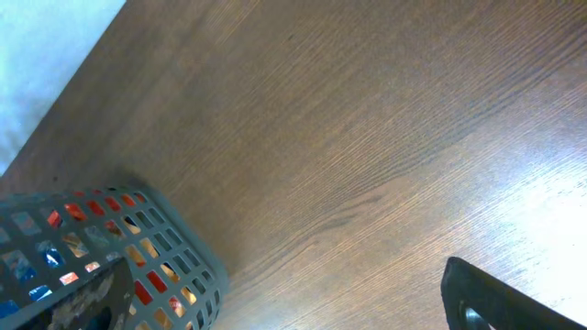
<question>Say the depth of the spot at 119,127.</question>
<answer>442 mm.</answer>
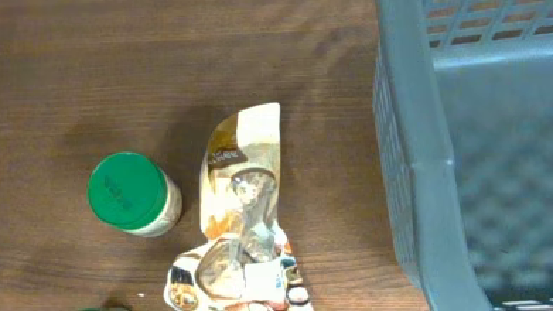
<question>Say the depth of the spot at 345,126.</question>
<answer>480 mm.</answer>
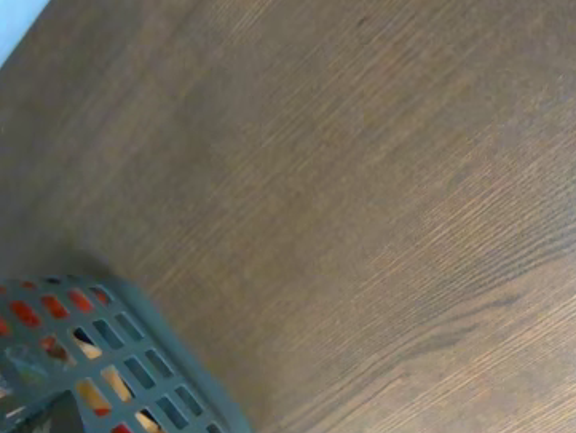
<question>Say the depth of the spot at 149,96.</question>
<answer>437 mm.</answer>
